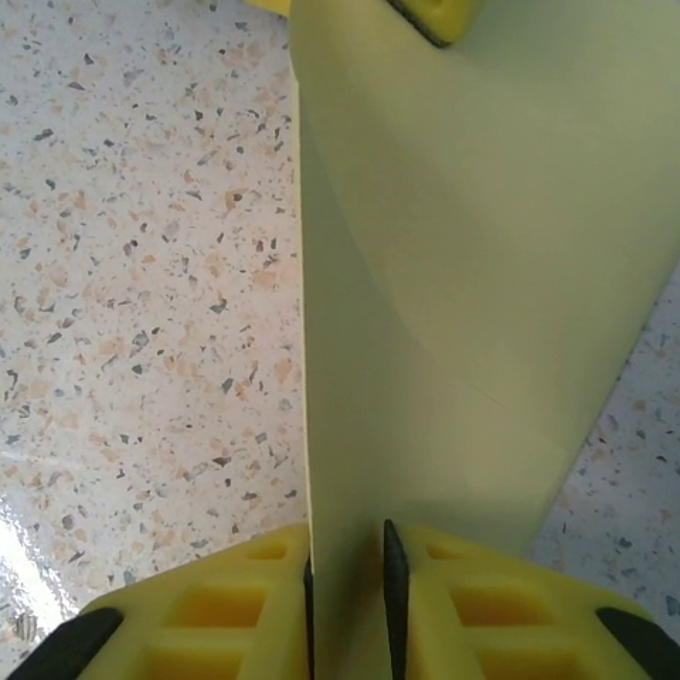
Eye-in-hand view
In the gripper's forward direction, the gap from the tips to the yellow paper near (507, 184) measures 2.4 in.
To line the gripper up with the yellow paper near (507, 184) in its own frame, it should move 1.4 in right and 1.9 in up.
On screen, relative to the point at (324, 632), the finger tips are higher.
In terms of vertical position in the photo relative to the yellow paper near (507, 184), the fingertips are further down.
